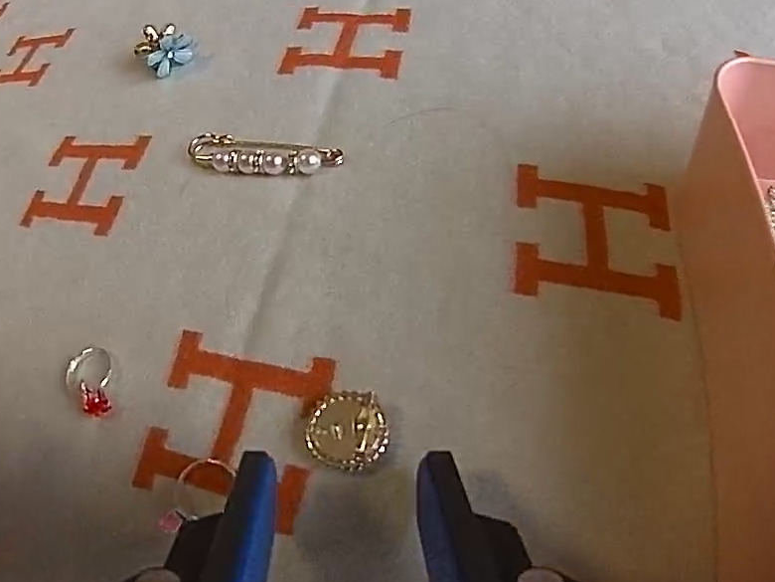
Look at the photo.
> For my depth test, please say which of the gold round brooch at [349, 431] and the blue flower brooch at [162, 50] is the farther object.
The blue flower brooch, by depth.
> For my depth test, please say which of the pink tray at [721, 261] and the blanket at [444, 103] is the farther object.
The blanket, by depth.
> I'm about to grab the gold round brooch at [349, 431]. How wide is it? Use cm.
Looks like 2.1 cm.
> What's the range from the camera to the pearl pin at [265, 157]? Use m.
It's roughly 0.185 m from the lens.
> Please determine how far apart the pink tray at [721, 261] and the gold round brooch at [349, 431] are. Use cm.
I get 9.7 cm.
